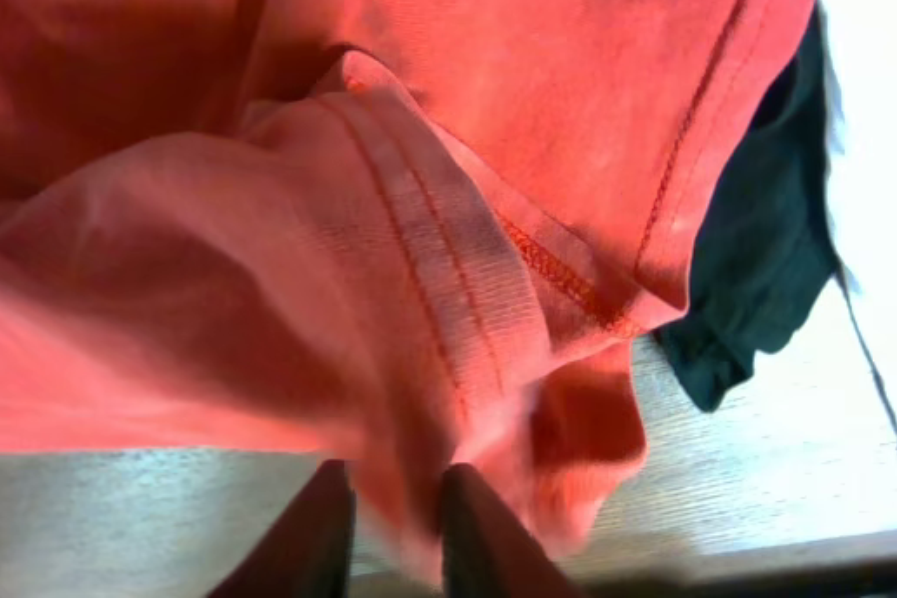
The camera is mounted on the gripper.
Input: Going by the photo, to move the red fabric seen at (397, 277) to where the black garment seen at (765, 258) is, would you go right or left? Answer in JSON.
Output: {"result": "right"}
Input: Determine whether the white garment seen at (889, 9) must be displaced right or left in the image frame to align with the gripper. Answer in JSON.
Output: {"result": "left"}
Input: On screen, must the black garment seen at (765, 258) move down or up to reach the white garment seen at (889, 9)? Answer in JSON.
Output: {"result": "up"}
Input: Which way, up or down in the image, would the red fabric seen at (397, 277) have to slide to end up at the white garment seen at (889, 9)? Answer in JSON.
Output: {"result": "up"}
